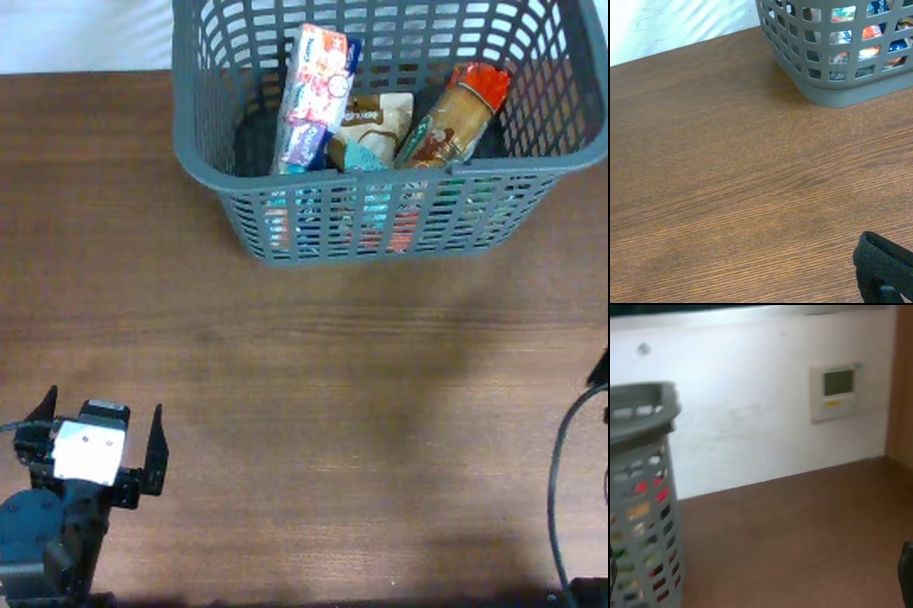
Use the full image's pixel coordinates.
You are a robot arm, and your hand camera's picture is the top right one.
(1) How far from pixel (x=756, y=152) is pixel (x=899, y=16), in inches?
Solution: About 7 in
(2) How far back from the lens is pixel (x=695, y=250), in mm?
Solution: About 239 mm
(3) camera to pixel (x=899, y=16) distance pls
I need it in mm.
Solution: About 274 mm
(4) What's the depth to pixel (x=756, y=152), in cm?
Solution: About 32 cm
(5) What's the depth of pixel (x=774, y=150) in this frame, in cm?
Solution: About 32 cm
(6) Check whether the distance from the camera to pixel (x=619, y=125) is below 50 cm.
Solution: Yes
